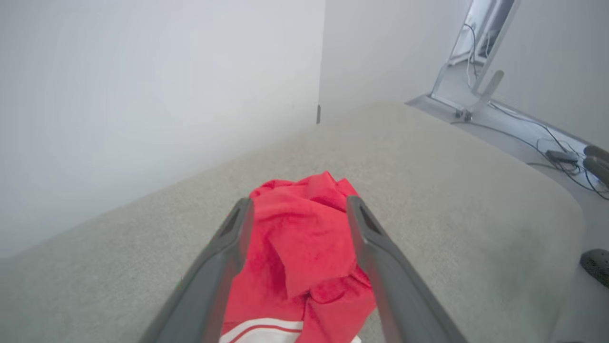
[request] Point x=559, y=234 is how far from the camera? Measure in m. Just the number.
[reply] 0.320
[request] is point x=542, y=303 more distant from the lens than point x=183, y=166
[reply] No.
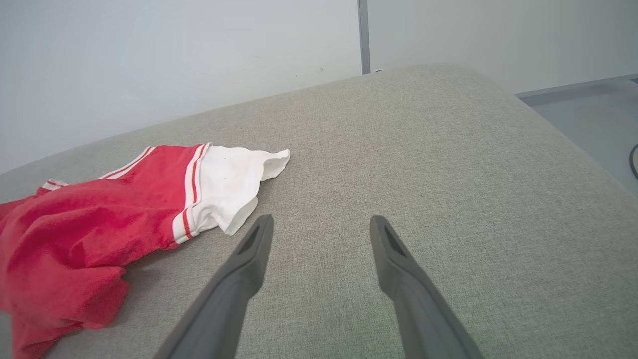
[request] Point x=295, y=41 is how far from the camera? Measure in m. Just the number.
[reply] 0.565
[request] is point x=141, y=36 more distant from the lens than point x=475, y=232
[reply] Yes.
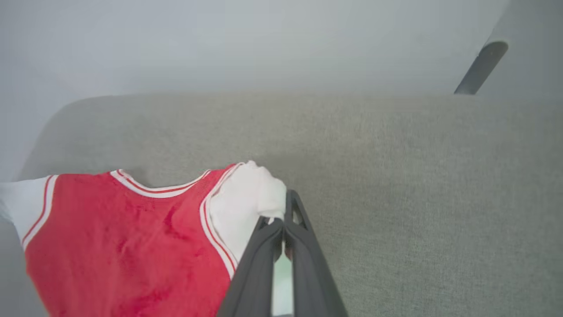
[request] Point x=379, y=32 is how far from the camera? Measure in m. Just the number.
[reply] 0.368
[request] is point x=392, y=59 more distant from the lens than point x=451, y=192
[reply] Yes.
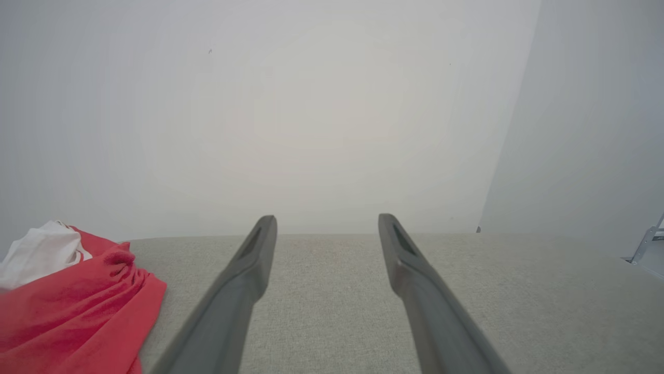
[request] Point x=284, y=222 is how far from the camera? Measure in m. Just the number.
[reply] 0.640
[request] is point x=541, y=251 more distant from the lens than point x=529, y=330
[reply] Yes.
